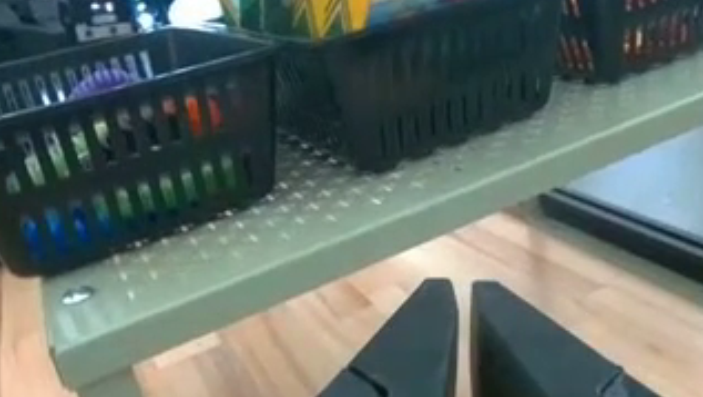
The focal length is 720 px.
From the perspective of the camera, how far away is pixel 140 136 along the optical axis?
222 millimetres

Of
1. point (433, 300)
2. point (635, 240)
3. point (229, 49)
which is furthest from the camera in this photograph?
point (635, 240)

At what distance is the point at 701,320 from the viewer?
15.05 inches

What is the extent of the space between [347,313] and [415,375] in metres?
0.406

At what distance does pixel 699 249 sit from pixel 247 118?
306 mm

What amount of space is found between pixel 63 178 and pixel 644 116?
196 millimetres

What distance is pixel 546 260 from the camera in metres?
0.477

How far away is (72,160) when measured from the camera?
0.216m

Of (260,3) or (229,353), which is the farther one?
(229,353)

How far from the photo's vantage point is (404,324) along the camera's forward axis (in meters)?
0.087

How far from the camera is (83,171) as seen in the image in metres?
0.219

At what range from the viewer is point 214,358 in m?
0.459

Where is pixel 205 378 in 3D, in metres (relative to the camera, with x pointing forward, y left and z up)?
(0.440, 0.087, -0.107)

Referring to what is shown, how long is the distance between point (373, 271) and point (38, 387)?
229mm

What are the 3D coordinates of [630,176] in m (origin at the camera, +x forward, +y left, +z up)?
(2.581, -1.033, 0.082)

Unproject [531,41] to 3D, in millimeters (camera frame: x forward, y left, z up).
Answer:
(261, -67, 58)

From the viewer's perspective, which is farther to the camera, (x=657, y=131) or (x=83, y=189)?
(x=657, y=131)

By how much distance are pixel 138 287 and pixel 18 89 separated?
0.168m

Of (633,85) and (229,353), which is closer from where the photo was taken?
(633,85)

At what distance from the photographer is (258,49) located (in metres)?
0.228

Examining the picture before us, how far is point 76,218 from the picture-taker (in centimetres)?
22.7

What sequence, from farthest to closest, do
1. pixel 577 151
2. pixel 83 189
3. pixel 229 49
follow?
pixel 229 49
pixel 577 151
pixel 83 189

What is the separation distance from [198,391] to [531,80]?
27.4 centimetres
